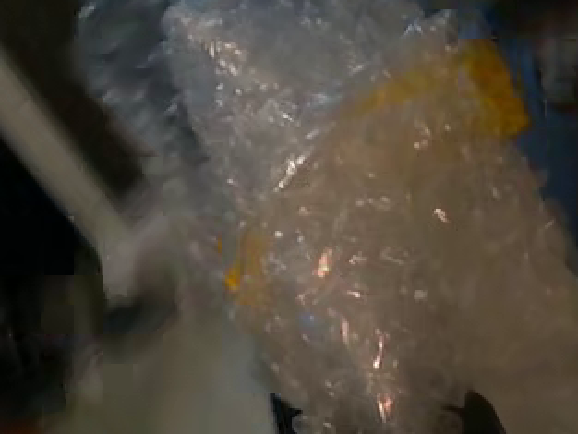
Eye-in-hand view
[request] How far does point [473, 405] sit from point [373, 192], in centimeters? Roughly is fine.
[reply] Straight line: 3 centimeters.
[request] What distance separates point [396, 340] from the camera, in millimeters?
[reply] 89 millimeters from the camera.
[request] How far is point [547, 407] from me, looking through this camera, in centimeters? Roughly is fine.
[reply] It's 11 centimeters away.
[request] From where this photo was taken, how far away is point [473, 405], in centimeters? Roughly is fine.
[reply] It's 10 centimeters away.
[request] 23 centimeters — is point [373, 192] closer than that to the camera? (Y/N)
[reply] Y.
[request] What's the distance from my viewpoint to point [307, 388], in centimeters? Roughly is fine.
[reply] About 9 centimeters from the camera.
